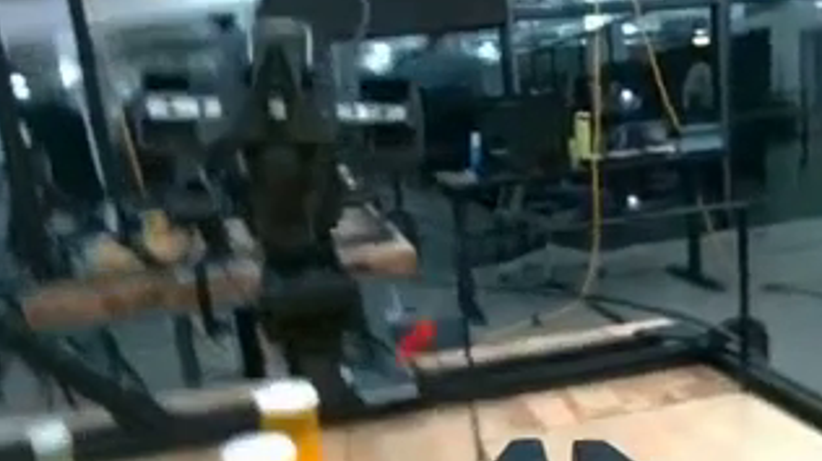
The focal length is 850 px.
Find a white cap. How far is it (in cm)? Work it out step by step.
Pixel: (258, 454)
Endpoints: (222, 454), (295, 454)
Size in pixels = 295 - 222 = 73 px
Real size ~ 4.8 cm
Distance from the camera = focal length * real size / size in pixels = 850 * 4.8 / 73 = 55.9 cm
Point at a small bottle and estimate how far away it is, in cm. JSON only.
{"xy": [45, 436], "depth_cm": 63.8}
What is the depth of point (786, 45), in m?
4.863
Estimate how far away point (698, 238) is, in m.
5.085
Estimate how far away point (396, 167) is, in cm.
60.9
